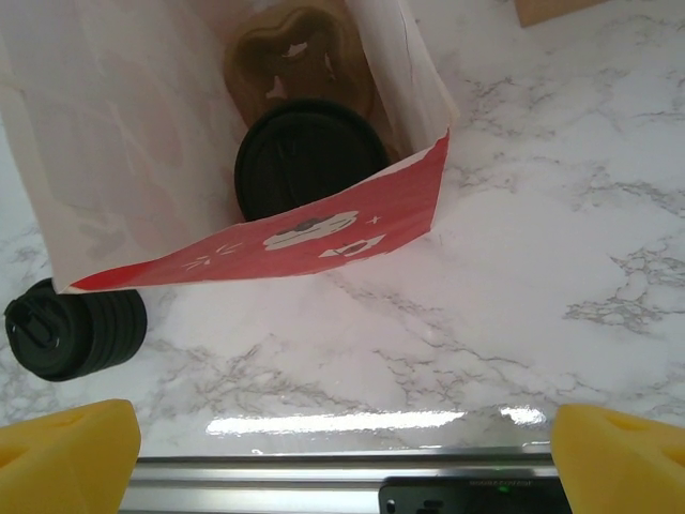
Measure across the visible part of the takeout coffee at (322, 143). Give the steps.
Real size ~ 8.0 cm
Edge pixels: (235, 175), (371, 126)
Size in pixels = sqrt((371 - 235)**2 + (175 - 126)**2) = 145 px
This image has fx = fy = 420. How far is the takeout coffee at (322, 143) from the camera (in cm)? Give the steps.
Depth = focal length * real size / size in pixels = 420 * 8.0 / 145 = 23.2 cm
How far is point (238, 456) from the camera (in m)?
0.383
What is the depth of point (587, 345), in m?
0.323
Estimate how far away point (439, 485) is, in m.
0.342
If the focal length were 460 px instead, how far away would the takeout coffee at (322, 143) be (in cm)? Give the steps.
Depth = focal length * real size / size in pixels = 460 * 8.0 / 145 = 25.4 cm
